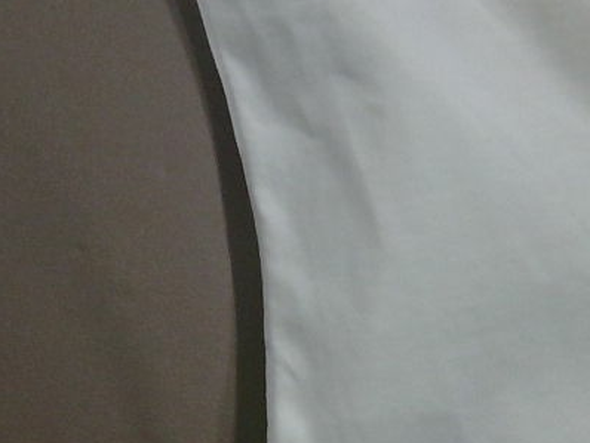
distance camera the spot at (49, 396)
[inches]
6.2
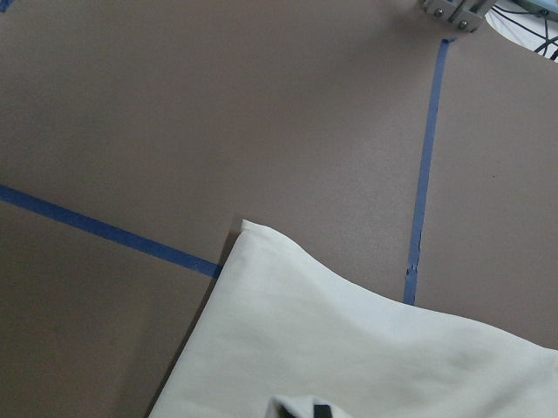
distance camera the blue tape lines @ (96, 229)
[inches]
11.3
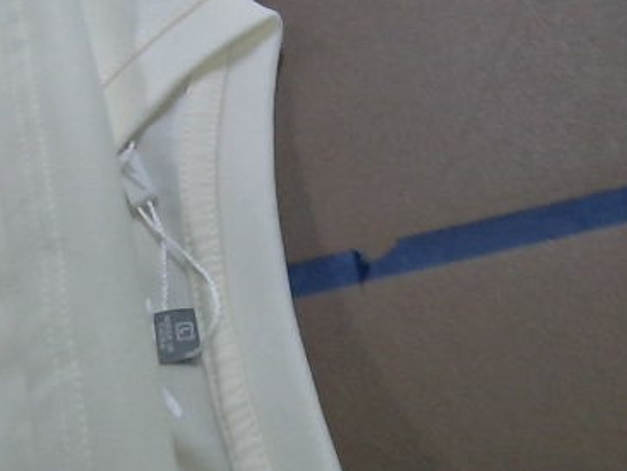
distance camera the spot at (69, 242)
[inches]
8.2
